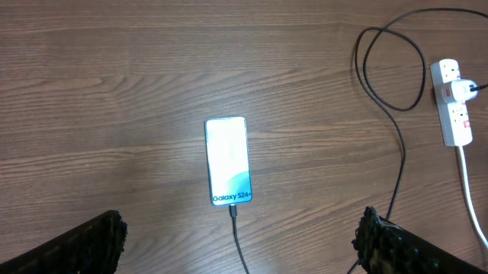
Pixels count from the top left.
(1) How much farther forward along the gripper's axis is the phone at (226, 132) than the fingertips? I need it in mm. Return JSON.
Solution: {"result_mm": 342}
